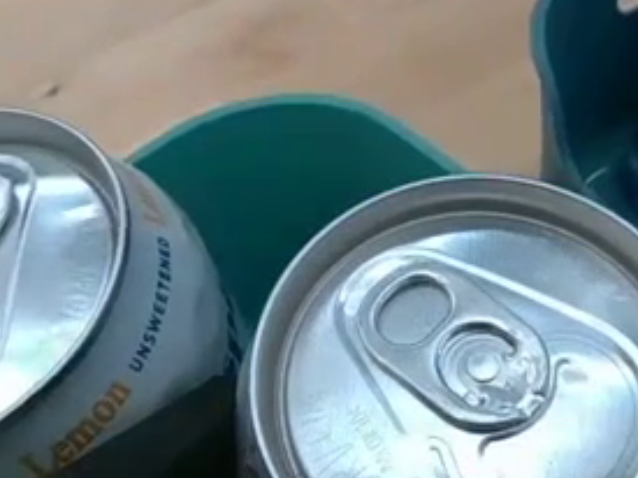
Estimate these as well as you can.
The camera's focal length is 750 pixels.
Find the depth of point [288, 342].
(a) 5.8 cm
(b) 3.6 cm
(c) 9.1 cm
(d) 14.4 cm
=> (c) 9.1 cm
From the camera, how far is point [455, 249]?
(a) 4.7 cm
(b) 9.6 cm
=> (b) 9.6 cm
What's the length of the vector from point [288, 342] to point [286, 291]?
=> 0.7 cm
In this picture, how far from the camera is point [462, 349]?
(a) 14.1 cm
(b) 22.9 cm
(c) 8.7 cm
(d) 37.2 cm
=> (c) 8.7 cm
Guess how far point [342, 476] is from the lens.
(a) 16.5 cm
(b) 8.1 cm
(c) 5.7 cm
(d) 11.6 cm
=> (b) 8.1 cm
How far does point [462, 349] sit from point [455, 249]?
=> 1.5 cm
